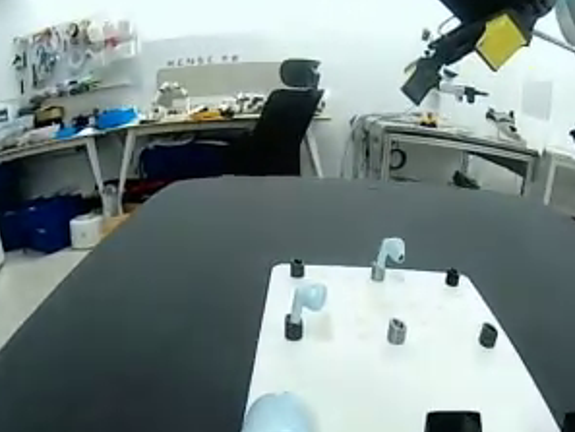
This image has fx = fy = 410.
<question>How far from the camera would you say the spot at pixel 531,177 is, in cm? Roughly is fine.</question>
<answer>225</answer>
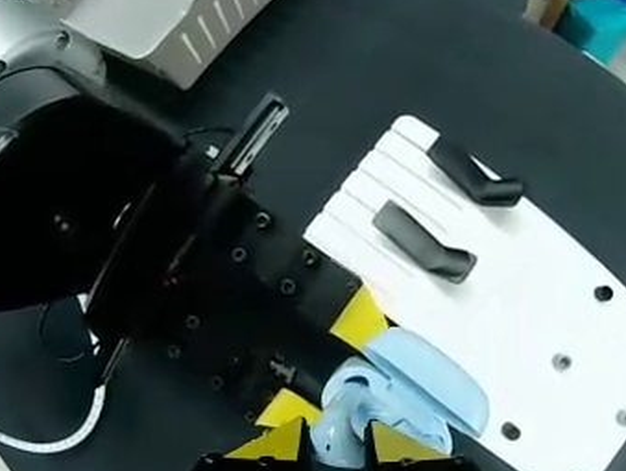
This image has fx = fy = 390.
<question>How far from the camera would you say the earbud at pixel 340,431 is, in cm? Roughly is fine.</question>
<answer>10</answer>
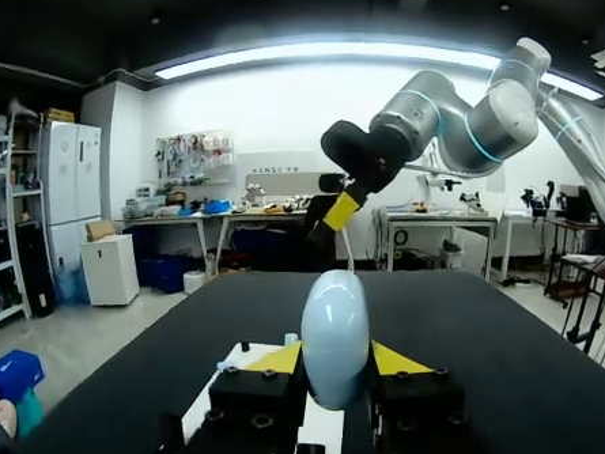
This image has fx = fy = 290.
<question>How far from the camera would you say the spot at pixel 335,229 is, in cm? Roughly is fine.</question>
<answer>31</answer>
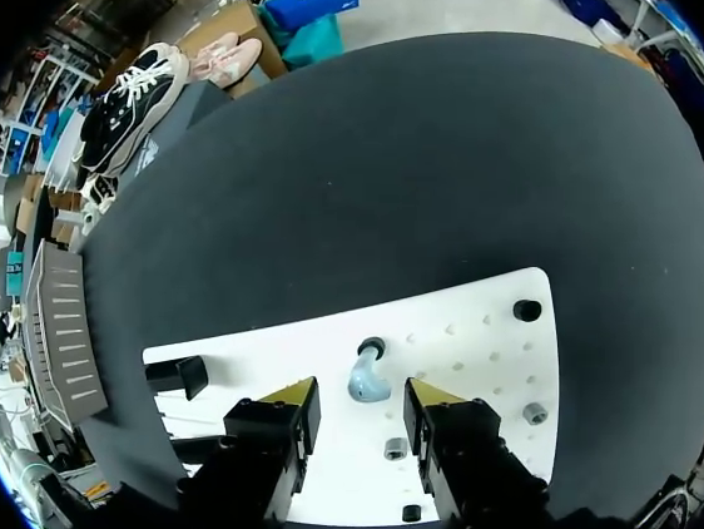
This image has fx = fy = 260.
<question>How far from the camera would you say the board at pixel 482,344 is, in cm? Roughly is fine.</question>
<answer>12</answer>
